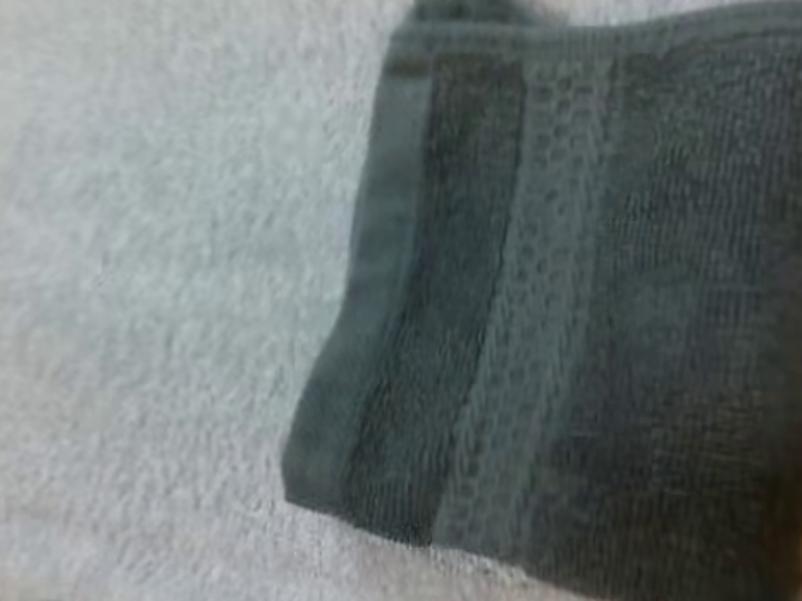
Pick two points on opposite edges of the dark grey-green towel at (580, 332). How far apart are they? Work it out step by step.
Physical span ≈ 14.0 cm
Endpoints: (521, 565), (660, 19)
Apparent span = √((660 - 521)² + (565 - 19)²) = 563 px
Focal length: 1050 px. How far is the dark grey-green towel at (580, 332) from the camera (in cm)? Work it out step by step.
Depth = focal length · physical span / apparent span = 1050 · 14.0 / 563 = 26.1 cm
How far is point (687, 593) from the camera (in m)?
0.248
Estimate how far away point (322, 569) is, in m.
0.316
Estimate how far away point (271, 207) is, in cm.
33.2
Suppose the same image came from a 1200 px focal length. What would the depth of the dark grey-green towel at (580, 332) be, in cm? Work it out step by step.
Depth = focal length · physical span / apparent span = 1200 · 14.0 / 563 = 29.8 cm
